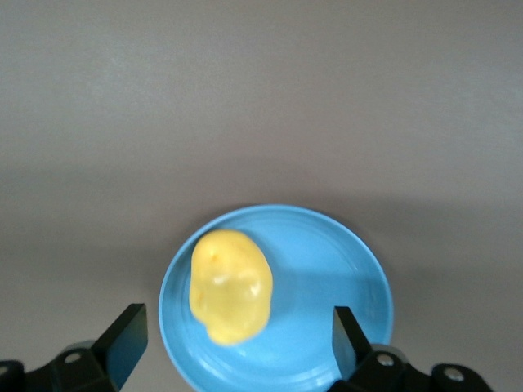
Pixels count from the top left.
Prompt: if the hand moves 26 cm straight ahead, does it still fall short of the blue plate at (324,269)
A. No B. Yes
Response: A

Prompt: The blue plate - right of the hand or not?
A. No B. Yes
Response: B

